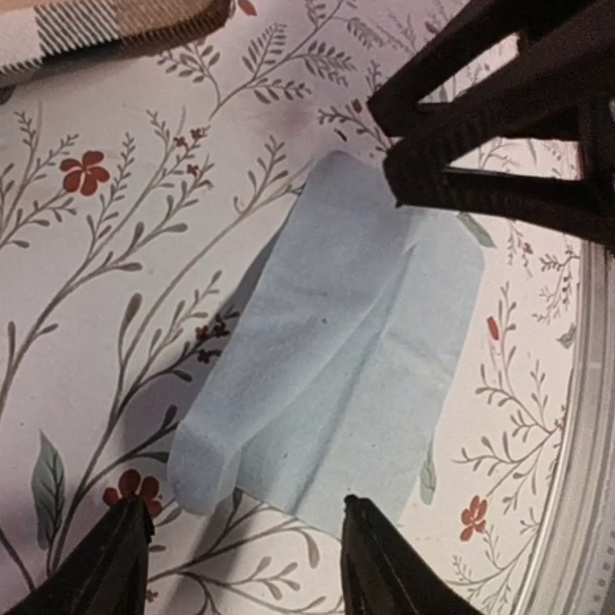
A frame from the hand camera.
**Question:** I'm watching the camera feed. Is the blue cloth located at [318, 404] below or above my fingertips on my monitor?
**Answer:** The blue cloth located at [318, 404] appears above the fingertips in the photo.

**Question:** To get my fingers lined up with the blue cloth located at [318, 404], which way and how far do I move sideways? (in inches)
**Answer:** Maybe 0.9 inches to the right.

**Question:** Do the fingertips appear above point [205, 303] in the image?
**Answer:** No.

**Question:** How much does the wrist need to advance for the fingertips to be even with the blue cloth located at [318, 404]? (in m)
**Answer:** Approximately 0.041 metres.

